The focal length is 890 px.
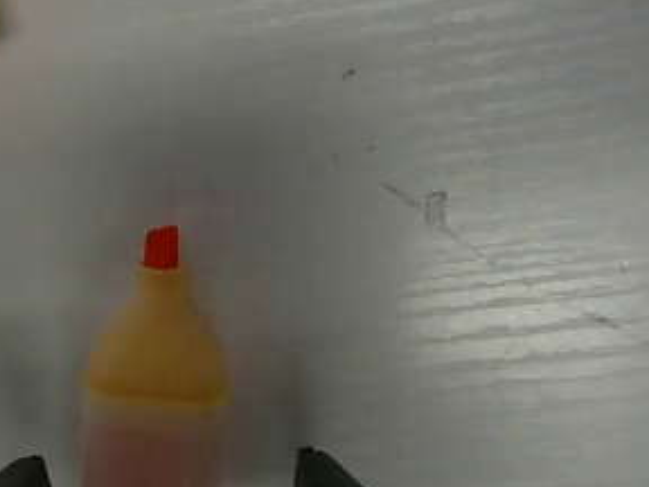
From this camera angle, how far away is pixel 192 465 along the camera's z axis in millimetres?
136

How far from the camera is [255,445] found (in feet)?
0.496

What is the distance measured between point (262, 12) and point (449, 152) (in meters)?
0.034

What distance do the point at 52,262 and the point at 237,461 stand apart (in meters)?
0.047

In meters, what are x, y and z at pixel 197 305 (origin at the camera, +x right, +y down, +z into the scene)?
(-0.020, 0.010, 0.142)

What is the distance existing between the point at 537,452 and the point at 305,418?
40mm

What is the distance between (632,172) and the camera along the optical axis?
0.140 meters

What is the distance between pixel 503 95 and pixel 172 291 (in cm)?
5.6

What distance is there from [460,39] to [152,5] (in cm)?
4.3

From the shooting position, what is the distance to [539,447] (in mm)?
154

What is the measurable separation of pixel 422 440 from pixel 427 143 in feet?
0.166

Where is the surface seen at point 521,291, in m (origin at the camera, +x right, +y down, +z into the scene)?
(0.030, 0.008, 0.145)

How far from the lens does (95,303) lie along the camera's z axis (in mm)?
141

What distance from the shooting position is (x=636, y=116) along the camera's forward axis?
5.39 inches

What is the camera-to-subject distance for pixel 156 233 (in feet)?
0.446

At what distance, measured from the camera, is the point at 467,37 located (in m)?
0.132

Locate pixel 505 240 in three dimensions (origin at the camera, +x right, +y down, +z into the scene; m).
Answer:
(0.027, 0.000, 0.142)

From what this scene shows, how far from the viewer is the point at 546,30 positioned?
13.2cm
